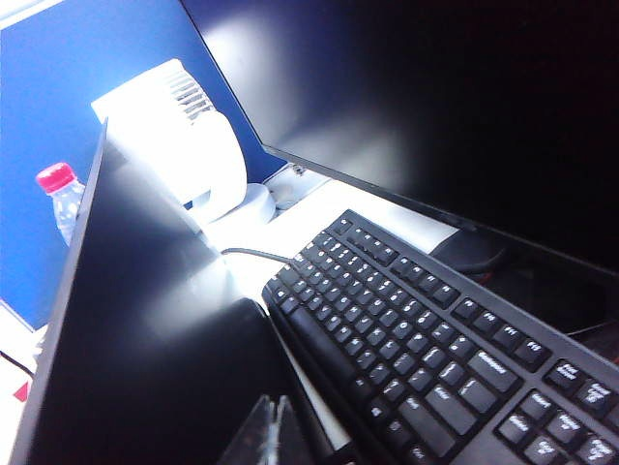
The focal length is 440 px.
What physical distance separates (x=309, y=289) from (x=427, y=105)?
10.82 inches

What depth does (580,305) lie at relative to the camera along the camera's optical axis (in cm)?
30.0

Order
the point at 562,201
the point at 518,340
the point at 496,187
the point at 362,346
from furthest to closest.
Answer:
1. the point at 362,346
2. the point at 518,340
3. the point at 496,187
4. the point at 562,201

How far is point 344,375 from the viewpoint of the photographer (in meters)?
0.35

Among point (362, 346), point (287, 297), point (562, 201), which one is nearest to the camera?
point (562, 201)

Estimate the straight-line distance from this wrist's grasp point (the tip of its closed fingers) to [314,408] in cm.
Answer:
26.9

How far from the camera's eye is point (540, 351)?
0.944 feet

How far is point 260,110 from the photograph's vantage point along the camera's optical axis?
17.47 inches

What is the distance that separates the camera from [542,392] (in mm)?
271

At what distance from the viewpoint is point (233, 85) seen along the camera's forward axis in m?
0.46

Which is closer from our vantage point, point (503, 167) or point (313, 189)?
point (503, 167)

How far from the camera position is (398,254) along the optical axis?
422 millimetres

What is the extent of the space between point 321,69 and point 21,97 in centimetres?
55.4

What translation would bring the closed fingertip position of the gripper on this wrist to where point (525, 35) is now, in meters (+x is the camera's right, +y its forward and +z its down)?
(0.080, 0.054, -0.103)

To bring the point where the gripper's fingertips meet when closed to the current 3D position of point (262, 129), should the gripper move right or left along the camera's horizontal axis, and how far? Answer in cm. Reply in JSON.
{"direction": "left", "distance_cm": 4.8}

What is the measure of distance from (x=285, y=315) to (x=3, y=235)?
500 millimetres

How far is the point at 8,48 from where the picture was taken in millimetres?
607

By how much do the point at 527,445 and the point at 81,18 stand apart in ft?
2.44

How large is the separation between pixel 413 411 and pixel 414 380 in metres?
0.02

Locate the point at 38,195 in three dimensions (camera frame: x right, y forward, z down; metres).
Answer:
(-0.424, 0.676, -0.055)

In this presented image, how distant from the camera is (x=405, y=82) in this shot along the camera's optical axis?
0.22m

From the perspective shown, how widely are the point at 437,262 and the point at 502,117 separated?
22.0 cm

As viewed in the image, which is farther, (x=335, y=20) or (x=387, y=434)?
(x=387, y=434)

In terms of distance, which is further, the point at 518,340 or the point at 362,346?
the point at 362,346

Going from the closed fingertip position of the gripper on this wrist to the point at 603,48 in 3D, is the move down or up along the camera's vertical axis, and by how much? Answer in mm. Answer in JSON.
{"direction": "up", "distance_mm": 91}

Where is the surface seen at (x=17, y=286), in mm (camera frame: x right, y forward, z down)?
(-469, 697, 87)

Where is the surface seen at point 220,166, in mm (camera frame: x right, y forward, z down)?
(-136, 629, -93)
